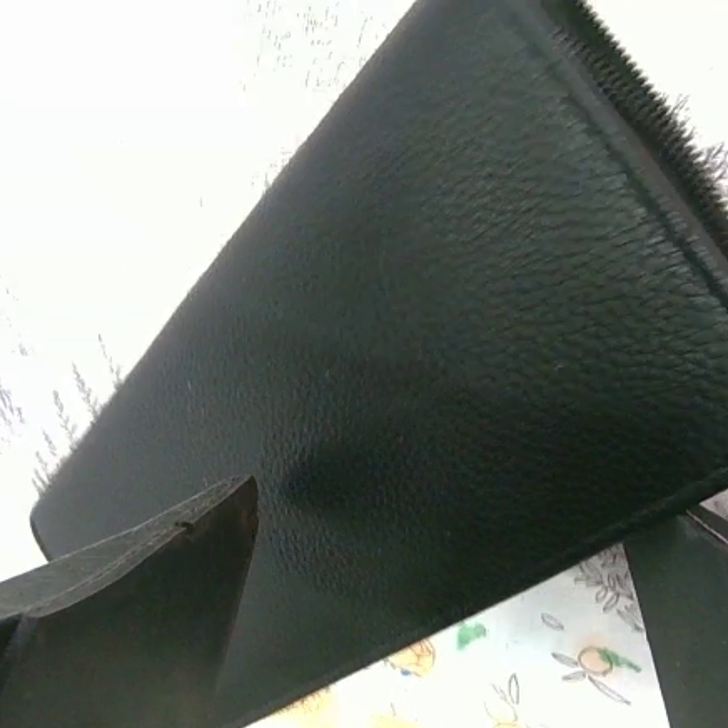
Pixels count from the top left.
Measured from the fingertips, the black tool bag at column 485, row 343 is 42 mm away.
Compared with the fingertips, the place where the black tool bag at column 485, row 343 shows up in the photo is higher.
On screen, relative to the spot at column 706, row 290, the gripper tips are lower.
